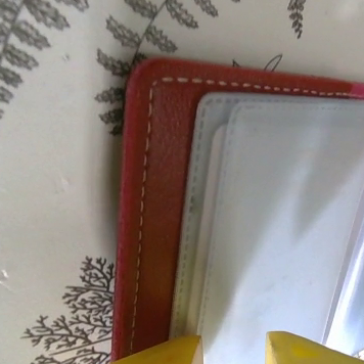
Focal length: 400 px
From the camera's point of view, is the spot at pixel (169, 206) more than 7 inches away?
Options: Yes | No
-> No
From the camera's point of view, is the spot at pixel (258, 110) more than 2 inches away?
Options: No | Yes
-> Yes
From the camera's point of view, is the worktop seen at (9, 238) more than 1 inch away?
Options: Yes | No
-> Yes
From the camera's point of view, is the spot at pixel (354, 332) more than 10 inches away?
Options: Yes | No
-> No
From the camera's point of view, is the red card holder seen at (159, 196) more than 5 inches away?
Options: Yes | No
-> No
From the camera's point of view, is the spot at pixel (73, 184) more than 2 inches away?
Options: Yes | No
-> Yes
